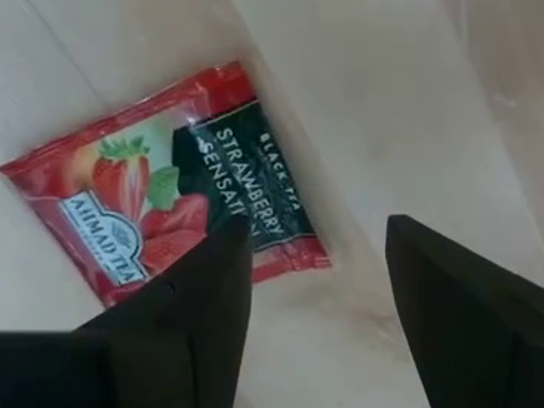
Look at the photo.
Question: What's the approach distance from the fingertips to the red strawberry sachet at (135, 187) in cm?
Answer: 2.6 cm

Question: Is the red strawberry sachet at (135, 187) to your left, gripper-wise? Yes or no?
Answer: yes

